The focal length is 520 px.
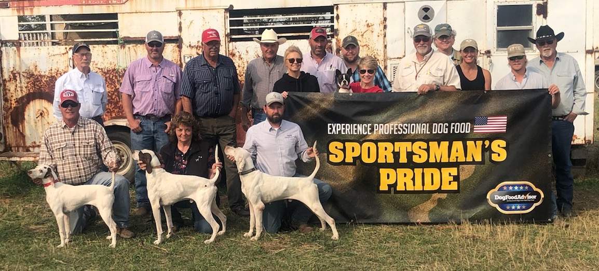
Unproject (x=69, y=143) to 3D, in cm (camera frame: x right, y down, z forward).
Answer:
(-234, 8, 524)

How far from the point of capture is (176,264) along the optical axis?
454 cm

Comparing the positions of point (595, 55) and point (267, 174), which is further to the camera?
point (595, 55)

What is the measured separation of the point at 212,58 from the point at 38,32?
3262 millimetres

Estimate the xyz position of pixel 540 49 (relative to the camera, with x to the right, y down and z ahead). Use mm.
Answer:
(2703, -963, 5785)

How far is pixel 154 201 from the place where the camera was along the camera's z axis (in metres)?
5.05

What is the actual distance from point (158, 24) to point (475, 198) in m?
4.87

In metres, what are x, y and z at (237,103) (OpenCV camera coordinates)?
(-0.77, -0.40, 6.43)

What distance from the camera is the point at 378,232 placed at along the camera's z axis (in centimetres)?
540

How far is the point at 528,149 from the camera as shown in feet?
18.3

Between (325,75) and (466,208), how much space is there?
2.25m

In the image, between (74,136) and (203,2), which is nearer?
(74,136)

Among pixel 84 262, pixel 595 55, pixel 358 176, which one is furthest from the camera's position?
pixel 595 55

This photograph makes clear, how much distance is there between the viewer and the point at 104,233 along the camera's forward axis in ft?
17.9

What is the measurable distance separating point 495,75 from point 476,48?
4.74 feet

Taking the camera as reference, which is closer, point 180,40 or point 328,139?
point 328,139

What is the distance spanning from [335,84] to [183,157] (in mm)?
2074

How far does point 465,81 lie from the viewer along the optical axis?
5895mm

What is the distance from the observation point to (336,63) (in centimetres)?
632

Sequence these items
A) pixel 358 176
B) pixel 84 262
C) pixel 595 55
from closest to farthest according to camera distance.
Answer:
pixel 84 262, pixel 358 176, pixel 595 55

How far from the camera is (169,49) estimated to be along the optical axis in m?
7.44

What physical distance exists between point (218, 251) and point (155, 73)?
247 cm

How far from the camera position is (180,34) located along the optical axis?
7391 mm
